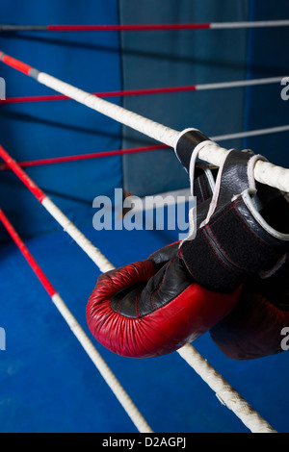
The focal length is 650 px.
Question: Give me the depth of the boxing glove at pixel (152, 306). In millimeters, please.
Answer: 714 mm

